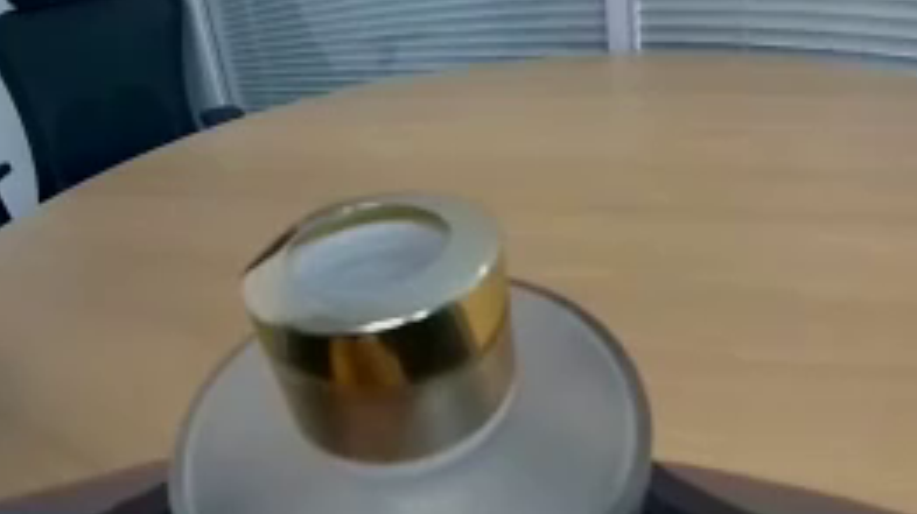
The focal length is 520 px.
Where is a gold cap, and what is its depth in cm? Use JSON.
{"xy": [379, 302], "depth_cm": 5.7}
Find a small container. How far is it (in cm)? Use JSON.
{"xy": [407, 477], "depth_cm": 6.5}
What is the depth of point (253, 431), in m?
0.072
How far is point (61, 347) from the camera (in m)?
0.219
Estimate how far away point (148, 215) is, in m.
0.366
